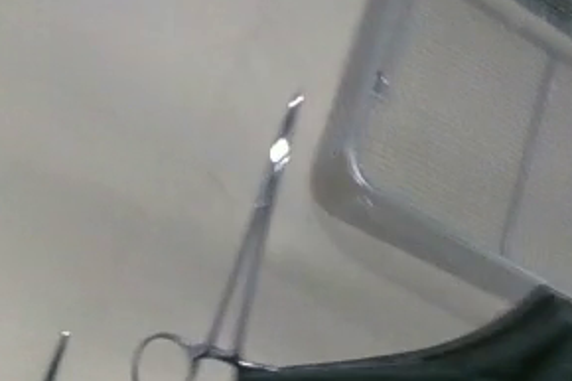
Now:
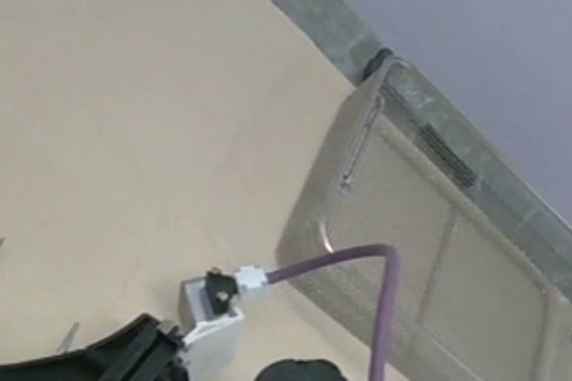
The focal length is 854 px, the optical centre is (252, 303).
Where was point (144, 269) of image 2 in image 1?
[140, 246]
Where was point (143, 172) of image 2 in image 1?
[123, 122]
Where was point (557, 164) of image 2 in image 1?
out of view
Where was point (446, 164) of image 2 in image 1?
out of view
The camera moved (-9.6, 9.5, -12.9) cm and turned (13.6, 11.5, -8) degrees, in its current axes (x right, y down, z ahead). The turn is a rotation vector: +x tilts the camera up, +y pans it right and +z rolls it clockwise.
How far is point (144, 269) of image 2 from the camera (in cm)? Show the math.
Match in image 1: (140, 246)
Lens distortion: small
With the camera's turn undone = (140, 246) rotated by (-13.6, -11.5, 8) degrees = (-49, 424)
Parallax in x = -49 - 144 = -193 px
Pixels from centre = -49 - 252 = -301 px
Depth = (focal length * move right - pixels from centre * move ahead) / parallax = (854 * (-9.6) - (-301) * (-12.9)) / (-193) = (-8198.4 - 3882.9) / (-193) = -12081.3 / (-193) = 62.6 cm
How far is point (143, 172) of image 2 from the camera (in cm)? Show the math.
Match in image 1: (123, 122)
Lens distortion: small
With the camera's turn undone = (123, 122) rotated by (-13.6, -11.5, 8) degrees = (-41, 295)
Parallax in x = -41 - 143 = -184 px
Pixels from centre = -41 - 252 = -293 px
Depth = (focal length * move right - pixels from centre * move ahead) / parallax = (854 * (-9.6) - (-293) * (-12.9)) / (-184) = (-8198.4 - 3779.7) / (-184) = -11978.1 / (-184) = 65.1 cm
